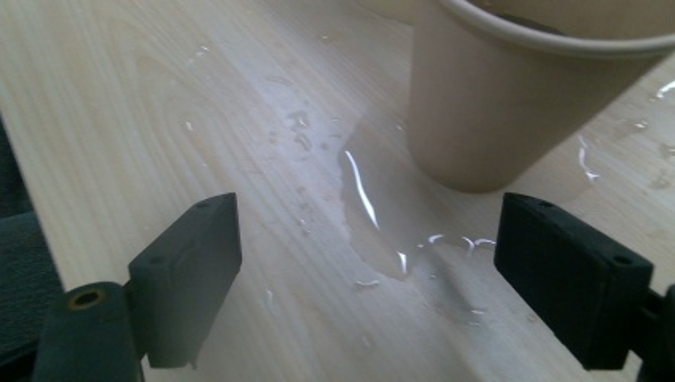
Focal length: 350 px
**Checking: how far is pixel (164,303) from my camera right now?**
64 millimetres.

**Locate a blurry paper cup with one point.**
(516,96)

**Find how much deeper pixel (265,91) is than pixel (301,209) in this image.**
29 millimetres.

